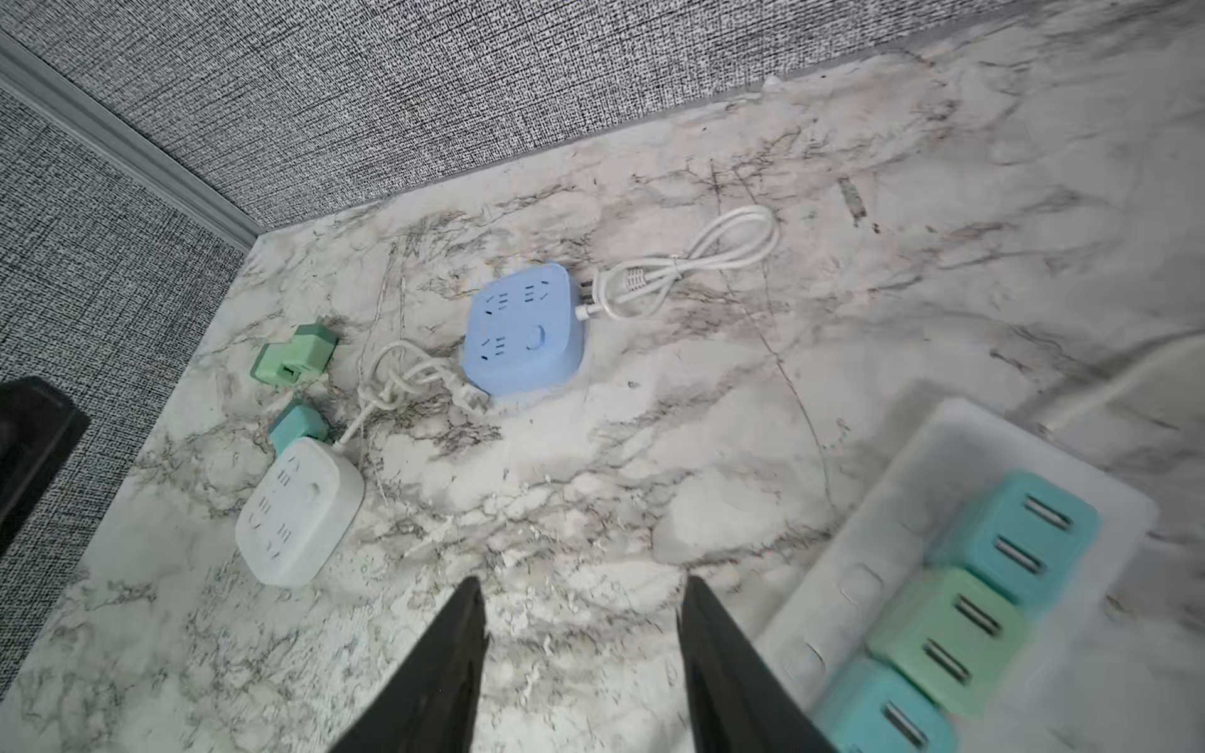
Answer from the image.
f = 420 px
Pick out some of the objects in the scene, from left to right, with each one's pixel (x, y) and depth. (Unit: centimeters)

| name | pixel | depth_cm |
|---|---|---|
| white square power strip | [299, 512] | 35.2 |
| green plug adapter | [306, 356] | 46.3 |
| blue power strip | [524, 332] | 34.6 |
| white square power strip | [963, 450] | 22.6 |

